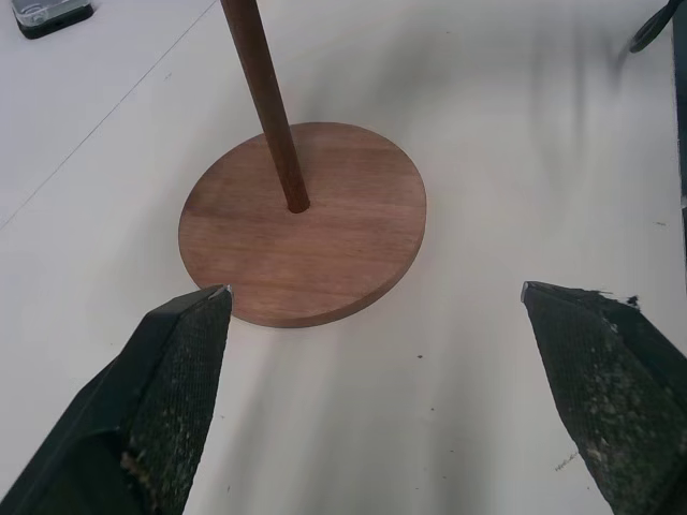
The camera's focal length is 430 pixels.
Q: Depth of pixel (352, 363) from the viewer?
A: 197 mm.
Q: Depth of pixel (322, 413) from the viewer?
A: 186 mm.
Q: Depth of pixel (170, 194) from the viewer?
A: 273 mm.
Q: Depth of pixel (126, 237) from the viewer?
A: 258 mm.
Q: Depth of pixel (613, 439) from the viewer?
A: 70 mm.
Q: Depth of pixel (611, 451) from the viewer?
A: 70 mm.
